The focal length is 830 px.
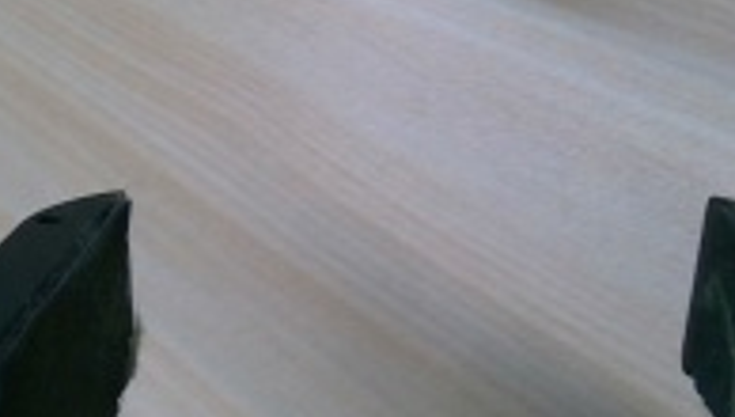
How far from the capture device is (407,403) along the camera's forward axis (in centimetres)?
14.3

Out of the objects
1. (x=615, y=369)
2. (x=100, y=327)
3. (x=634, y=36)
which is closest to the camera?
(x=100, y=327)

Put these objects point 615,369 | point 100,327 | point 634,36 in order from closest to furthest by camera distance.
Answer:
point 100,327
point 615,369
point 634,36

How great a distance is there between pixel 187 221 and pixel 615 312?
0.276 ft

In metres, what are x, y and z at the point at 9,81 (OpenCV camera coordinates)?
(-0.087, -0.031, 0.195)

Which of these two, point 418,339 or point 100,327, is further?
point 418,339

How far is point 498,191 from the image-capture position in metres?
0.15

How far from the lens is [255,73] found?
177 millimetres

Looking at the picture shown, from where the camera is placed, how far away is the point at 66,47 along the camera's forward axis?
0.19 m

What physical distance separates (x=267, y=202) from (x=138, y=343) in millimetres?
37

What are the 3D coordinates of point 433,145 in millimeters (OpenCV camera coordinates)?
(13, -12, 159)

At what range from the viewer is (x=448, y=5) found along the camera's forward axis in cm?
17.0

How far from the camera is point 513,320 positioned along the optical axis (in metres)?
0.14

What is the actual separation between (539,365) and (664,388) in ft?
0.06

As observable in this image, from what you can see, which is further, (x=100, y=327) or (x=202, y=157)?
(x=202, y=157)

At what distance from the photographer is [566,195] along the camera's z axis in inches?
5.87

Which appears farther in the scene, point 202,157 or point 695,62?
point 202,157

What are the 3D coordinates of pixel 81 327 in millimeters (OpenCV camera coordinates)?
(-28, 12, 80)

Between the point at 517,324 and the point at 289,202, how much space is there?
5.0cm

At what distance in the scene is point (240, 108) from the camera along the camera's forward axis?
0.572 feet

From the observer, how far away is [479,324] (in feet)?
0.47

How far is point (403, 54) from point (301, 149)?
0.094 feet

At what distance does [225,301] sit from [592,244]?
0.225 ft
